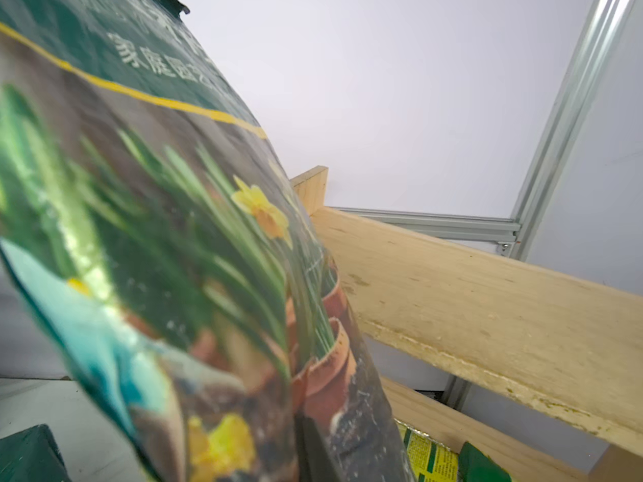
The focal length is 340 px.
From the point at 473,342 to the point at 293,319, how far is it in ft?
0.721

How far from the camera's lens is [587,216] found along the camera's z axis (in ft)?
1.881

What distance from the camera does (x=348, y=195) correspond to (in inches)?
23.33

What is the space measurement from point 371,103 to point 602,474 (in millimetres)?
498

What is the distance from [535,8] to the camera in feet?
1.777

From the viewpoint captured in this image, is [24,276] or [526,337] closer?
[24,276]

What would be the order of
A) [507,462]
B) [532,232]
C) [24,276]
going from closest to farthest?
1. [24,276]
2. [507,462]
3. [532,232]

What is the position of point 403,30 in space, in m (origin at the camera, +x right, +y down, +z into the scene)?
(0.107, -0.273, 0.515)

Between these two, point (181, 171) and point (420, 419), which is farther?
point (420, 419)

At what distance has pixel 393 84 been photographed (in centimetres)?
54.0

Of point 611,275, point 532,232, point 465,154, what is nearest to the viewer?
point 611,275

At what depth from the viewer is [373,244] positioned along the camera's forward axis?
1.322 ft

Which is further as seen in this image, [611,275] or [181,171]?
[611,275]

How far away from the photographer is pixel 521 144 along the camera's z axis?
0.622m

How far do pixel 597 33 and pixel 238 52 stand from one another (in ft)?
1.615

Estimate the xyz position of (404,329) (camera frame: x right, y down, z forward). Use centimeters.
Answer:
(5.9, 6.2, 27.7)

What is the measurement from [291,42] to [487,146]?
1.137 ft

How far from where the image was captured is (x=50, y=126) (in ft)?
0.174

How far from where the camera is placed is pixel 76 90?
0.205 ft

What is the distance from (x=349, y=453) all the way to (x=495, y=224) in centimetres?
62.0

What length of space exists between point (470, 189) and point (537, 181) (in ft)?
0.313

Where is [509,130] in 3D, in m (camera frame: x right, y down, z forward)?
(0.282, -0.160, 0.608)

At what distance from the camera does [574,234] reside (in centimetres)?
59.1
